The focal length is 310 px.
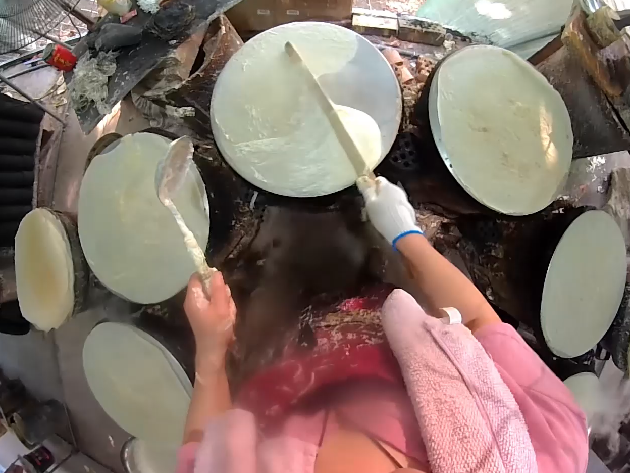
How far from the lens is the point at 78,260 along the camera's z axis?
71.5 cm

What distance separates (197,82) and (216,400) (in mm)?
746

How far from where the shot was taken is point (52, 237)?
2.086ft

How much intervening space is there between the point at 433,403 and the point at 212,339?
29.0cm

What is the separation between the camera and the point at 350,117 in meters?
0.55

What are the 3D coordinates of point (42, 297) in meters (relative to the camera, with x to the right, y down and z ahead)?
(-0.808, 0.191, 0.647)

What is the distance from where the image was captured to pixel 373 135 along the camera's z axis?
1.859 ft

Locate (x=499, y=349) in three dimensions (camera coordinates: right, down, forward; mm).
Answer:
(211, 128, 290)

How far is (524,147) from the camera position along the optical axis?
1.800 feet

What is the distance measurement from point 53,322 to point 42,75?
2.08m

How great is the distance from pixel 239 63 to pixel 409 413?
0.67 meters

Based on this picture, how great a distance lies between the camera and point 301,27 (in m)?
0.57

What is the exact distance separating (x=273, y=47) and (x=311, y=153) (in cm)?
25.1

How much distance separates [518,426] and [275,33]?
29.62 inches

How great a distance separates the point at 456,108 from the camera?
56.1 centimetres

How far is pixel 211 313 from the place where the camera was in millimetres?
385

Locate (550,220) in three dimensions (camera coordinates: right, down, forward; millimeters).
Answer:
(641, -38, 664)

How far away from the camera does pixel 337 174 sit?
598 mm
